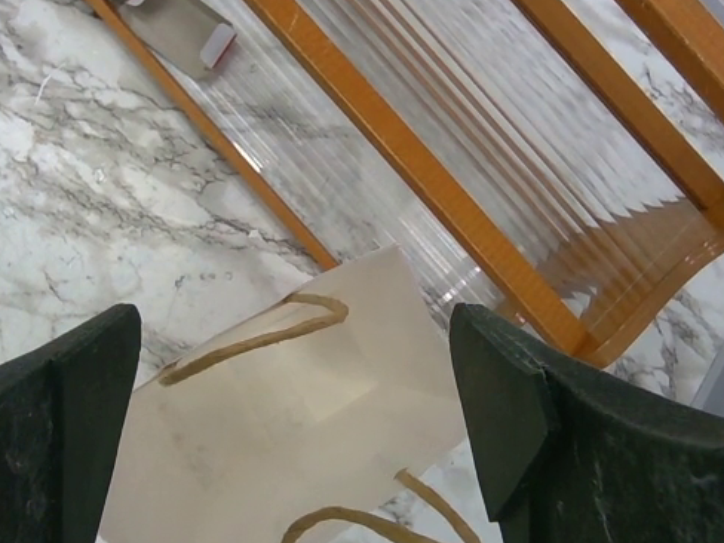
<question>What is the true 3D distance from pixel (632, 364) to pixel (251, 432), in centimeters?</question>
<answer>Looks like 31.5 cm.</answer>
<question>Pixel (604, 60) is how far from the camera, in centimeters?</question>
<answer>33.5 cm, roughly.</answer>
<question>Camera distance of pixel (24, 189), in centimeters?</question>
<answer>40.3 cm, roughly.</answer>
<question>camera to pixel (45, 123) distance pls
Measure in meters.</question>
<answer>About 0.411 m.</answer>
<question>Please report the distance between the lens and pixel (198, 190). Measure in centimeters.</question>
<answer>Approximately 43.2 cm.</answer>
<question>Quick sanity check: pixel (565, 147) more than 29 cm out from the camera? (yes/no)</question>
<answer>Yes</answer>
